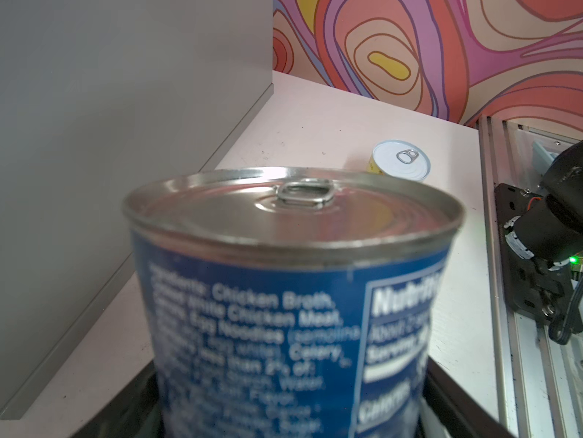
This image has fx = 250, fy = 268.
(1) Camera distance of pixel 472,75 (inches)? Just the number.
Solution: 18.8
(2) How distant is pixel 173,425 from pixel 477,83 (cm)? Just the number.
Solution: 65.0
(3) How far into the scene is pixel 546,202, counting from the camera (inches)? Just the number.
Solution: 10.5
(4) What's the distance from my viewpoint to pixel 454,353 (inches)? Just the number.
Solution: 9.9
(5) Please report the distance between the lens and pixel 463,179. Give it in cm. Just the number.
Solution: 39.9
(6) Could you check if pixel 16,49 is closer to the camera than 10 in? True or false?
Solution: true
